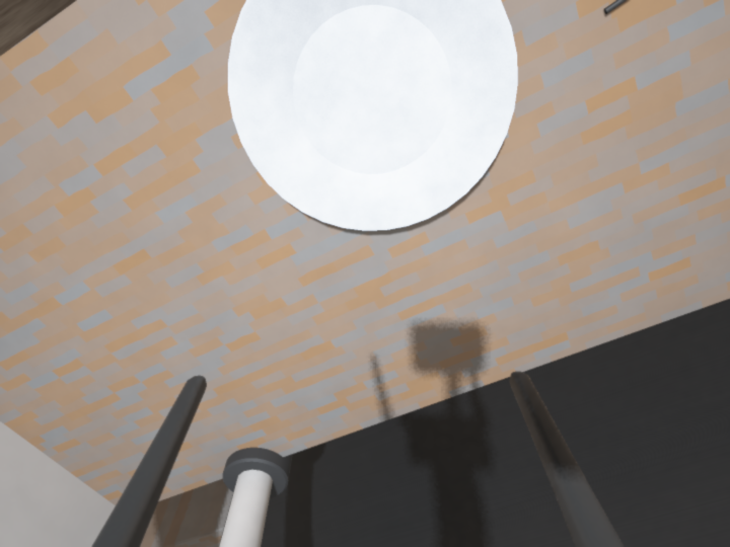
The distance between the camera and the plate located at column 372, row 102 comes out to 14.8 inches.
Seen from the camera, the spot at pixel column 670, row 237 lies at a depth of 17.5 inches.
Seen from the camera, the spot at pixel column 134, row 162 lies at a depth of 16.0 inches.
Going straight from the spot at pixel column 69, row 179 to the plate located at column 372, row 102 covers 11.4 inches.
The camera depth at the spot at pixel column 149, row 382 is 21.4 inches.
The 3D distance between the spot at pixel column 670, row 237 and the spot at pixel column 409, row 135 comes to 11.2 inches.
